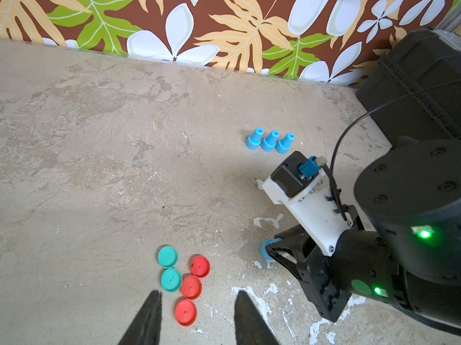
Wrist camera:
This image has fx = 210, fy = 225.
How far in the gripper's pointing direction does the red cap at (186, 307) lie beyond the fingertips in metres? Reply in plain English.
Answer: Roughly 0.103 metres ahead of the tips.
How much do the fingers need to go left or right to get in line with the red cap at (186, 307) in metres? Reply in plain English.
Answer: 0.015 metres left or so.
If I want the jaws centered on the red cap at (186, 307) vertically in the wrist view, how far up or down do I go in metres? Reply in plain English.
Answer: About 0.154 metres down.
